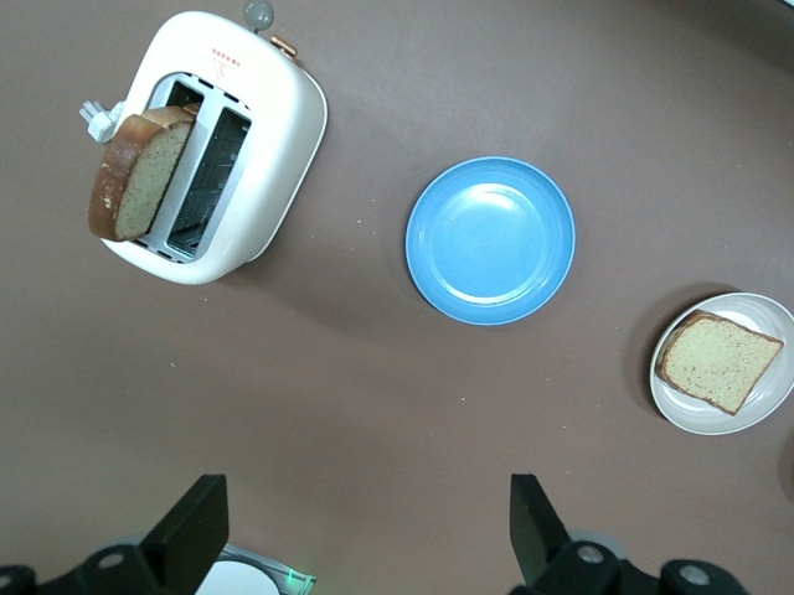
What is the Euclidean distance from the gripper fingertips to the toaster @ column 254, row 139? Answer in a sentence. The distance from the fingertips to the toaster is 32.0cm.
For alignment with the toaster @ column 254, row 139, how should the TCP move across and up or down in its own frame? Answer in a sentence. To center the toaster @ column 254, row 139 on the tool axis, the gripper moves 11.0cm to the left and 17.6cm up.
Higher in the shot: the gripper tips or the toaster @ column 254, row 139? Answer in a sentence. The toaster @ column 254, row 139 is higher in the shot.
